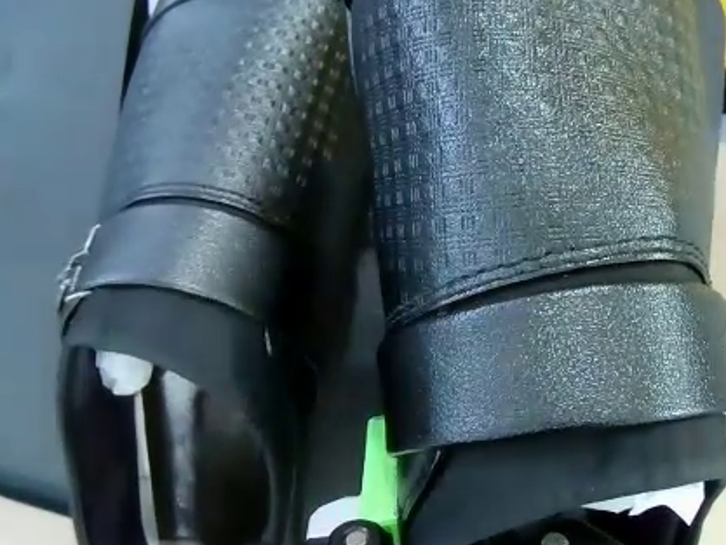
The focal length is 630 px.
Is the gripped shoe @ <542, 164> in excess of 20 centimetres from the lens? Answer yes or no.
Answer: no
How far off is the point at <596, 49> from whoever took this picture, in cm? Spell it out.
Answer: ten centimetres
What's the distance to the neighbour shoe @ <220, 164> from the camera position, in cm? Spell it out.
Answer: fifteen centimetres
